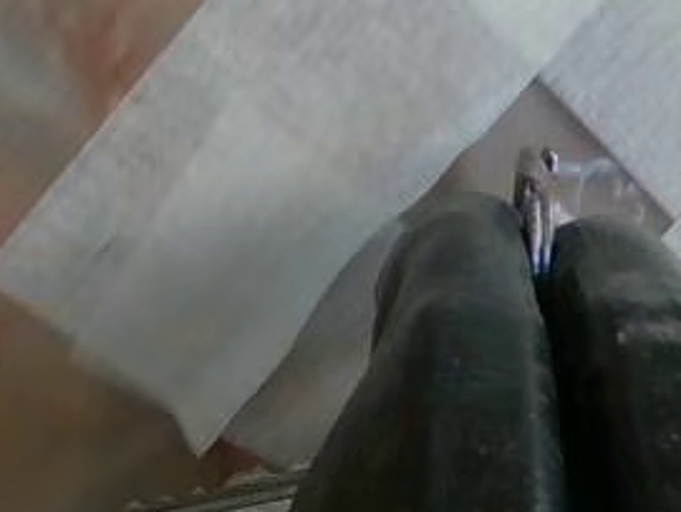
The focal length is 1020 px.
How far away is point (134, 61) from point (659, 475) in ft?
0.208

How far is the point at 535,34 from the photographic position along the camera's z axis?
0.366 ft

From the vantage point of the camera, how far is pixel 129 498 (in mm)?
124

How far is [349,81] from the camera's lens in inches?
4.22

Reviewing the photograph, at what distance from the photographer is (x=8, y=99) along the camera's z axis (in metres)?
0.097

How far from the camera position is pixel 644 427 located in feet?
0.204

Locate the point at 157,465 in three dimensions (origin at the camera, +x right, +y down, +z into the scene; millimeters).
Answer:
(-21, 24, 123)

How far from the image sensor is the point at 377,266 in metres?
0.119

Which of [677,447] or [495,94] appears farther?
[495,94]

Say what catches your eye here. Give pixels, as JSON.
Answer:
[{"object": "ring", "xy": [535, 182]}]

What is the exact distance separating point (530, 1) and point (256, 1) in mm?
31

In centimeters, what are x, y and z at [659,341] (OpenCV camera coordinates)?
(2.2, 0.6, 6.8)

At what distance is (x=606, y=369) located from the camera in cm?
6.7

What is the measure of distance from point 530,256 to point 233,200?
0.105 feet

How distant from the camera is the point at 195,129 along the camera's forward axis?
104mm

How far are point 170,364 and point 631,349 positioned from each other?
62 millimetres

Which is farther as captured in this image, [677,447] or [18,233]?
[18,233]

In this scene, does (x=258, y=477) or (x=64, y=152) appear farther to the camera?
(x=258, y=477)
